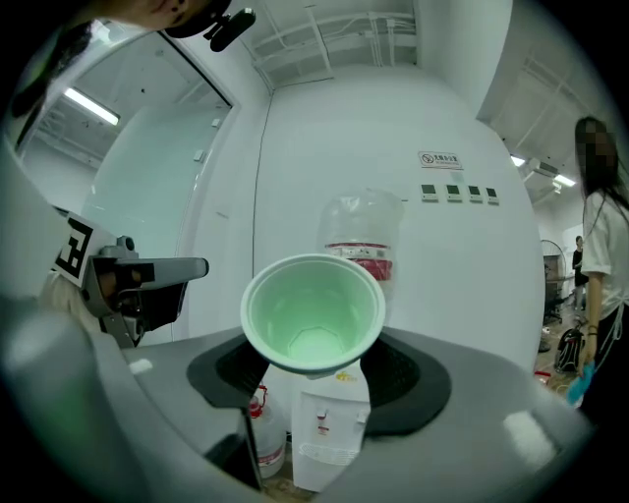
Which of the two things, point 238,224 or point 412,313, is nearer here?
point 412,313

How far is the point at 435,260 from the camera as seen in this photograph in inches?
21.63

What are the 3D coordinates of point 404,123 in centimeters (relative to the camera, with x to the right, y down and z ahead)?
(60.5, -85.3, 71.7)

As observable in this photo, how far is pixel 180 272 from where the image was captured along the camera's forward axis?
13.2cm

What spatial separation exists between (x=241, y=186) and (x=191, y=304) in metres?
0.848

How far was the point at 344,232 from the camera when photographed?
0.429m

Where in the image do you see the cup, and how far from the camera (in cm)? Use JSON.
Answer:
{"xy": [313, 313], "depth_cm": 11.1}

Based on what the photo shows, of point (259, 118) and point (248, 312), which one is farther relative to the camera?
point (259, 118)

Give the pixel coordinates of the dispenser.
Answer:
[329,433]

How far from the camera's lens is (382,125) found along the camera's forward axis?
75.6cm

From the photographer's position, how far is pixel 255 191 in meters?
0.918

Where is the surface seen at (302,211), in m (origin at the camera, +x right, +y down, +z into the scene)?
(-0.064, -0.208, 0.780)

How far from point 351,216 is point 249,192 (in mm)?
811

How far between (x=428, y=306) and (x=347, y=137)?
1049 mm

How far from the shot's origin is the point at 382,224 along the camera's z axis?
42.0 centimetres

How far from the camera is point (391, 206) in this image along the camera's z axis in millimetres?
423

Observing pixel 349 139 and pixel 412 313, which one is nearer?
pixel 412 313

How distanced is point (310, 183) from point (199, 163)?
74.8cm

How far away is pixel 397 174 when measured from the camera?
672mm
